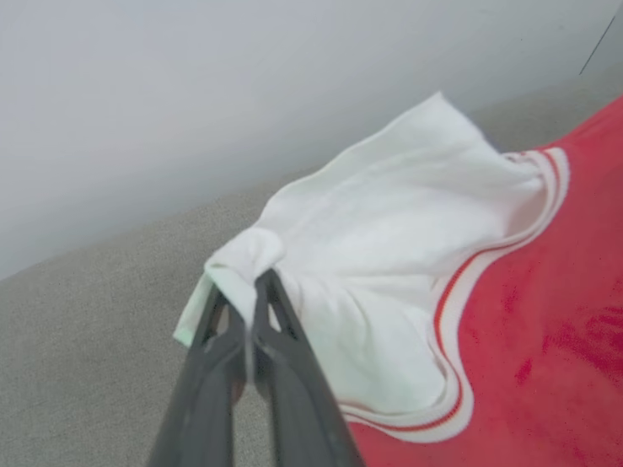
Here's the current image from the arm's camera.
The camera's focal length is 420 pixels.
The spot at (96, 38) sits 13.3 inches from the camera.
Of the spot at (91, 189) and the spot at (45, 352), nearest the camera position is the spot at (45, 352).
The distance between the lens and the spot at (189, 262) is 16.2 inches.
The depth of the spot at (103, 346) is 14.2 inches.
